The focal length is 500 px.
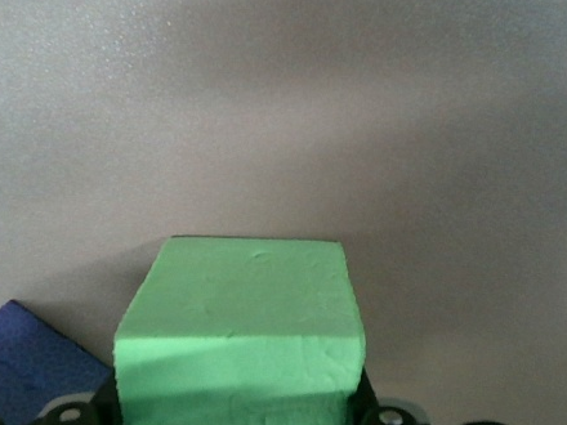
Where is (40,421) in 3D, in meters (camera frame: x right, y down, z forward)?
(-0.055, 0.047, 0.113)

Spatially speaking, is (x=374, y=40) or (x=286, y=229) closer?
(x=374, y=40)

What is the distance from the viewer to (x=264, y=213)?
0.171 metres

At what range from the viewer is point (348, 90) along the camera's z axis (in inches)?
6.18

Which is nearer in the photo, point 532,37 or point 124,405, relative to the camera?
point 124,405

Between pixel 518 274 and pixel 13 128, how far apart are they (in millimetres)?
181

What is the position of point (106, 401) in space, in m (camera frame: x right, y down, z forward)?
(-0.044, 0.047, 0.123)

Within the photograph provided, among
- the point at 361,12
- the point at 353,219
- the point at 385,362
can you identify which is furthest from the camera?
the point at 385,362

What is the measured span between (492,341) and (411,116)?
0.093 m

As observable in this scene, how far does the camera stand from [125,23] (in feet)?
0.490

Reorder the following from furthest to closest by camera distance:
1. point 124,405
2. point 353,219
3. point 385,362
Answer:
point 385,362 > point 353,219 > point 124,405

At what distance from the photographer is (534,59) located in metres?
0.154

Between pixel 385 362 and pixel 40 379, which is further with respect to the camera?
pixel 385 362

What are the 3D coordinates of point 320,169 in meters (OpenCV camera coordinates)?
(0.012, -0.014, 0.166)

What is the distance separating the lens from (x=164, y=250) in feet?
0.536

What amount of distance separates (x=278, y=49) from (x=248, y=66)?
0.036 feet

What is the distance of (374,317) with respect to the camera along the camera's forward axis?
18.5cm

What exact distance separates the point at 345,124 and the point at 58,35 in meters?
0.094

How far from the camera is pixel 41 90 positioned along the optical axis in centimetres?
15.6

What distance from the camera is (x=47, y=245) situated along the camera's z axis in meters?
0.175

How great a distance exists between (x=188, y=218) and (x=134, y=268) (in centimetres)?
2.8

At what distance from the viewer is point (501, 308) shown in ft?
0.606

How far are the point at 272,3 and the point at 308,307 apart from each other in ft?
0.294
